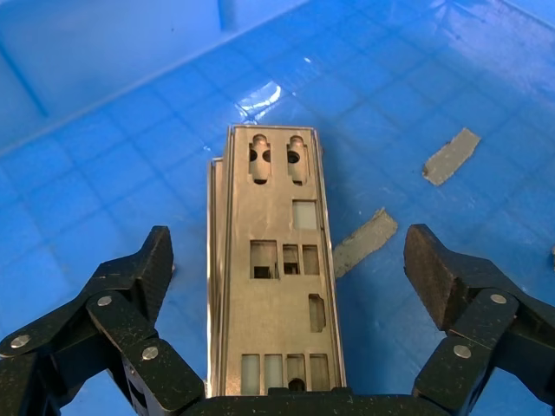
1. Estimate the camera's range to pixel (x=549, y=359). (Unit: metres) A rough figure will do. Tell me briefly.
Looks like 0.10 metres.
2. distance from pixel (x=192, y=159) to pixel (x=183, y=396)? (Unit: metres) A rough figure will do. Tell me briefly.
0.17 metres or so.
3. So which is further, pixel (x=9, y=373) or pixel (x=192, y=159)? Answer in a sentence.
Pixel (x=192, y=159) lies farther out.
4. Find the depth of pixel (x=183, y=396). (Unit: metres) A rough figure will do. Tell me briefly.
0.08 metres.
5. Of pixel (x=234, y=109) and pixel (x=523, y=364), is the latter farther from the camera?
no
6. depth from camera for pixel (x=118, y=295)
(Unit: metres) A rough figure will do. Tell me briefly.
Close to 0.11 metres.
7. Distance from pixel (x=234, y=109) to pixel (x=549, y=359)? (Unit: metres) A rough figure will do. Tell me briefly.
Roughly 0.20 metres in a straight line.
